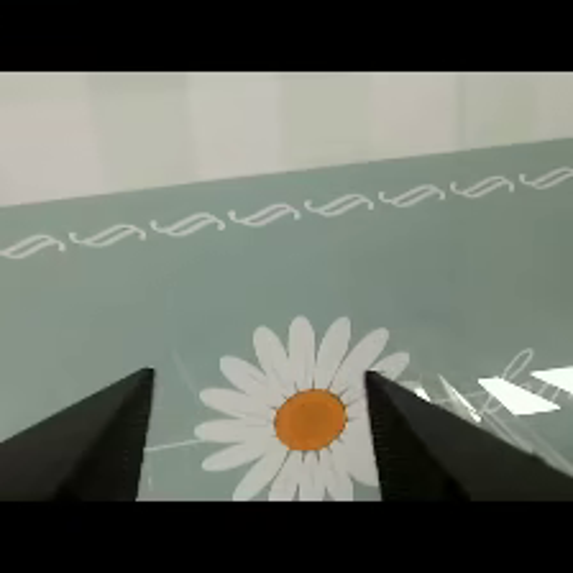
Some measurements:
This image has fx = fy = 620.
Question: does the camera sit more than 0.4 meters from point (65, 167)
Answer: No.

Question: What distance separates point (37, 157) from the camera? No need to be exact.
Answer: Approx. 0.26 meters.

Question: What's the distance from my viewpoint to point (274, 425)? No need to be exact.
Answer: Approx. 0.32 meters.

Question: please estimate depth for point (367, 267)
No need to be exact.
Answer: Approx. 0.30 meters.

